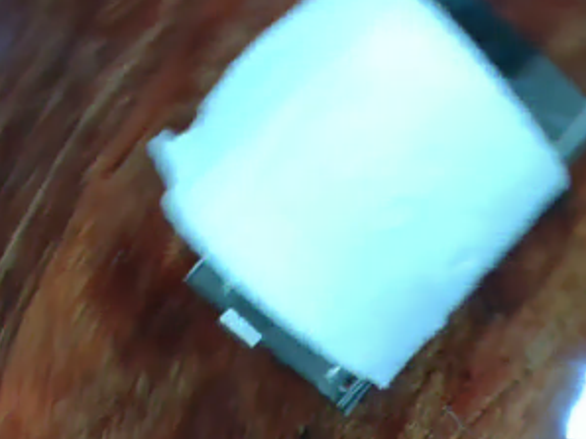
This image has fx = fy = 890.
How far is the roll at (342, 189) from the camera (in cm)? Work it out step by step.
Actual size ≈ 11.4 cm
Edge pixels: (240, 292), (479, 53)
Apparent size = √((479 - 240)² + (292 - 53)²) = 338 px
Distance from the camera = focal length · actual size / apparent size = 890 · 11.4 / 338 = 30.0 cm
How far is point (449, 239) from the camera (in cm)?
31.7
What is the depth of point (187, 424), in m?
0.440
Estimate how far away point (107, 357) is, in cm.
43.9
